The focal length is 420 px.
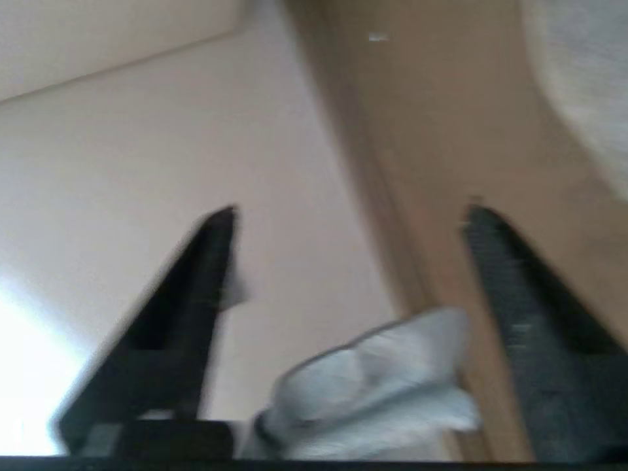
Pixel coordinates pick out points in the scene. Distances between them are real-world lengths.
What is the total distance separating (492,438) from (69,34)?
86.3 cm

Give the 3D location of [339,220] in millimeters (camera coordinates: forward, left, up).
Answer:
(711, -43, 24)

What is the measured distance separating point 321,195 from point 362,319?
0.223 m

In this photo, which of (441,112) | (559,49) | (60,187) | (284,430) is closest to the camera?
(559,49)

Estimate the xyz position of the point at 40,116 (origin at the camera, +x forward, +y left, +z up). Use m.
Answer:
(0.607, 0.392, 0.171)

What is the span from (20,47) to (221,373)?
20.25 inches

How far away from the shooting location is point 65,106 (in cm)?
61.4

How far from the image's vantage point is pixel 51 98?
0.610 meters

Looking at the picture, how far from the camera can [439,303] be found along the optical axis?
72.1cm

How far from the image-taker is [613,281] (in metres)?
0.376

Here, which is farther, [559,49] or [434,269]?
[434,269]

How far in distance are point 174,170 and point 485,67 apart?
1.491ft

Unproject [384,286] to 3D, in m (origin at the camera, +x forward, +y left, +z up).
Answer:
(0.731, -0.122, -0.089)

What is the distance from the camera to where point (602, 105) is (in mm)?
318

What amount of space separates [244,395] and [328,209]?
33.1 cm

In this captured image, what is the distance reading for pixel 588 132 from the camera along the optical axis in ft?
1.114

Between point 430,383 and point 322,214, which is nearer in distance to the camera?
point 430,383

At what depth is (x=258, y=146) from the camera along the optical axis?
2.222 ft

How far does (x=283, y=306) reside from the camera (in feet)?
2.266

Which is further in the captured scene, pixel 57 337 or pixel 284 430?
pixel 57 337

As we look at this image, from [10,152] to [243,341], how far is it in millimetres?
435

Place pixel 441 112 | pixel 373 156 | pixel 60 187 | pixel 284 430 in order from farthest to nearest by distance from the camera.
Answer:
pixel 373 156, pixel 60 187, pixel 441 112, pixel 284 430

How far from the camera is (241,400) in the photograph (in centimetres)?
67.7
